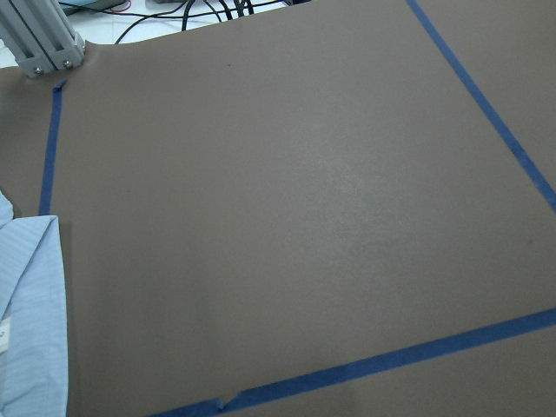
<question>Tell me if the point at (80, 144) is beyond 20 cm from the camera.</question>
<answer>yes</answer>
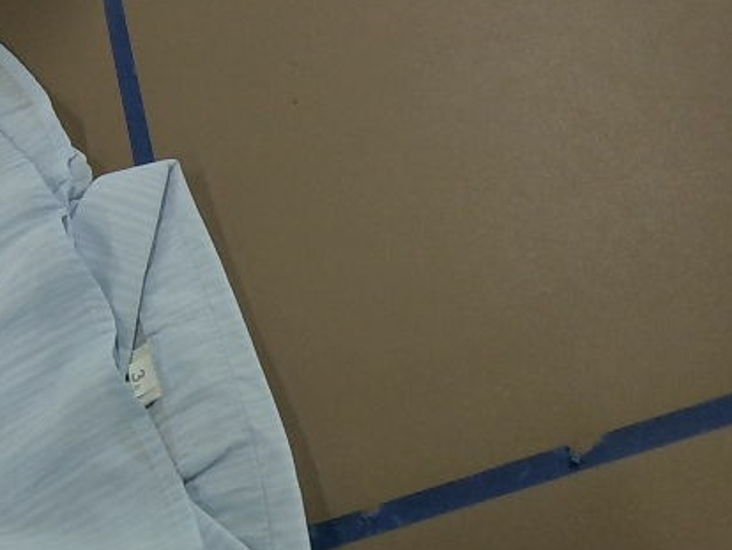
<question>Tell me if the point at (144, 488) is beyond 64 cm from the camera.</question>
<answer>no</answer>
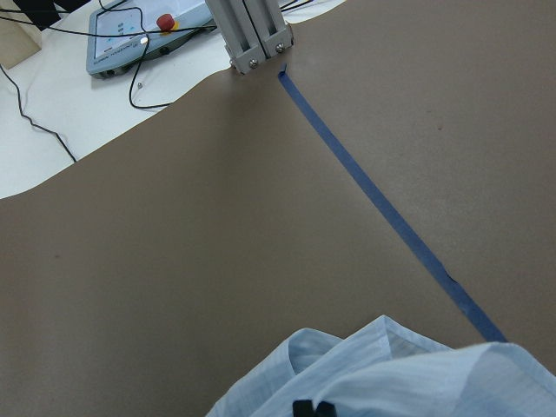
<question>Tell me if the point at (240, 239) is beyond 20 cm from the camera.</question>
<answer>yes</answer>
